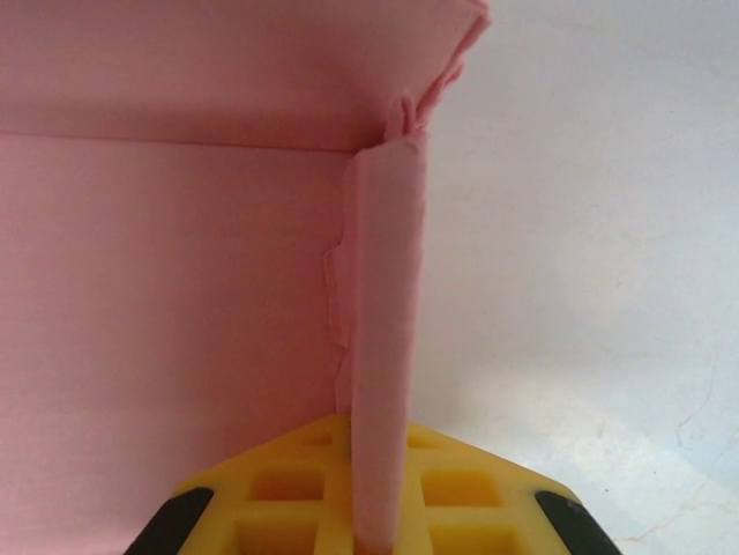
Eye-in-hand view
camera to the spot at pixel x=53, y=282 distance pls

Along the camera's viewing axis, the spot at pixel x=53, y=282 is 0.078 meters out.

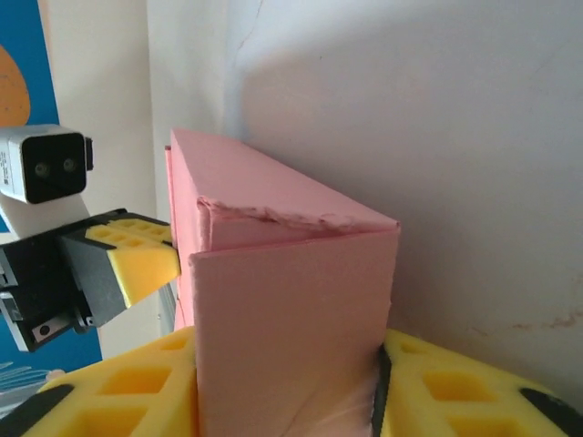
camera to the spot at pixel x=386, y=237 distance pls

Along the camera's viewing axis, the spot at pixel x=386, y=237 is 0.071 meters out.

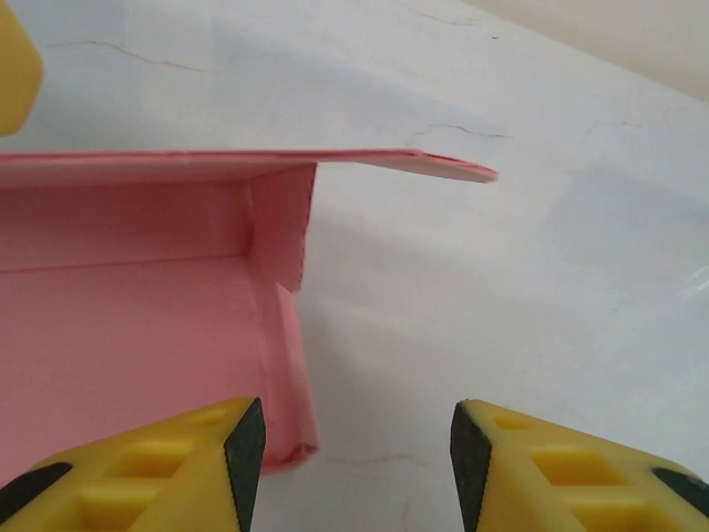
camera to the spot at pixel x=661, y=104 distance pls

Along the camera's viewing axis, the spot at pixel x=661, y=104 is 0.445 meters out.

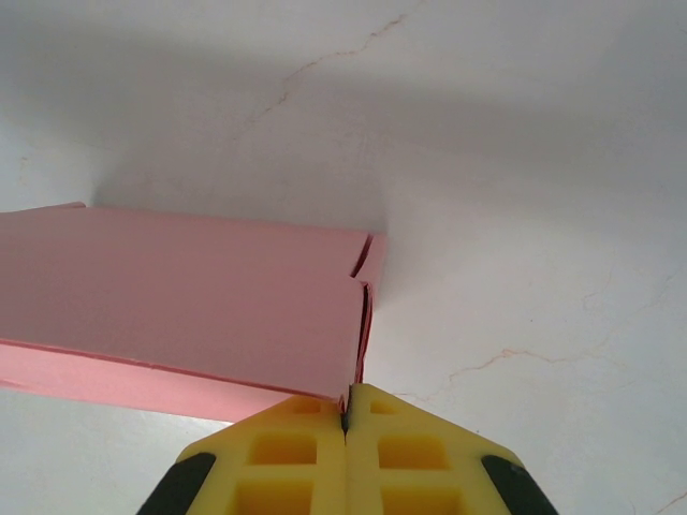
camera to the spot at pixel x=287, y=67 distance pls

Along the camera's viewing axis, the spot at pixel x=287, y=67 is 0.204 meters out.

